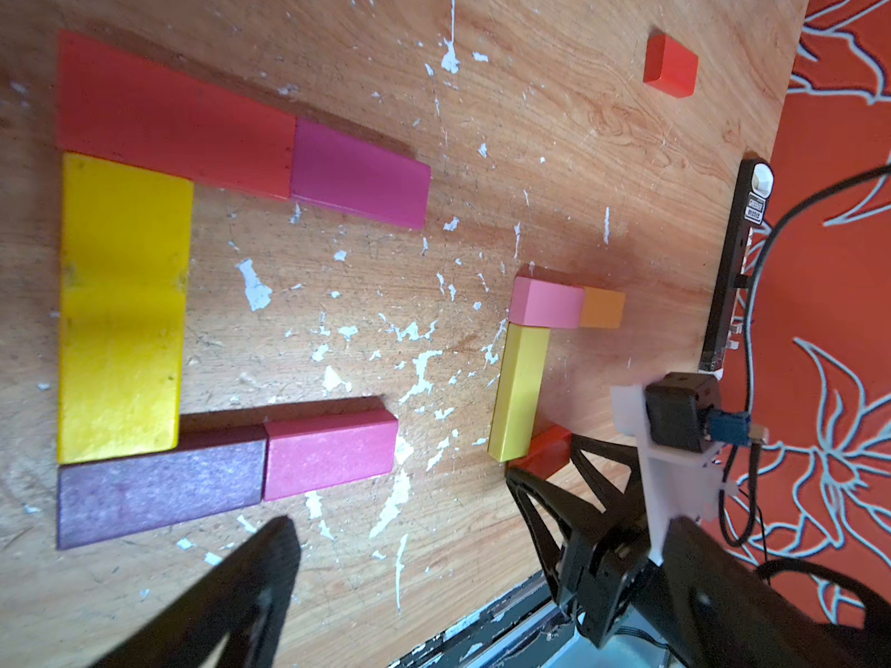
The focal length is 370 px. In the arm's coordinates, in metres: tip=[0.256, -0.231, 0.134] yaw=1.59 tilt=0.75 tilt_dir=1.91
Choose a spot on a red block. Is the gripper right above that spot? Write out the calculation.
Red block: pixel (175, 132)
Where the gripper would land: (320, 388)
Offset right in the picture ≈ -0.039 m
Offset up in the picture ≈ 0.098 m
Picture right, in the arm's axes = (cos(yaw), sin(yaw)) = (cos(1.59), sin(1.59)) = (-0.019, 1.000)
Picture up, in the arm's axes = (-sin(yaw), cos(yaw)) = (-1.000, -0.019)
Move = offset right × picture right + offset up × picture up = -0.039 × (-0.019, 1.000) + 0.098 × (-1.000, -0.019) = (-0.097, -0.041) m
New position = tip + move = (0.256, -0.231) + (-0.097, -0.041) = (0.159, -0.272) m
Length of the move = √((-0.097)² + (-0.041)²) = 0.105 m
Lined up (within 0.02 m)? 0.105 ≥ 0.02, so no
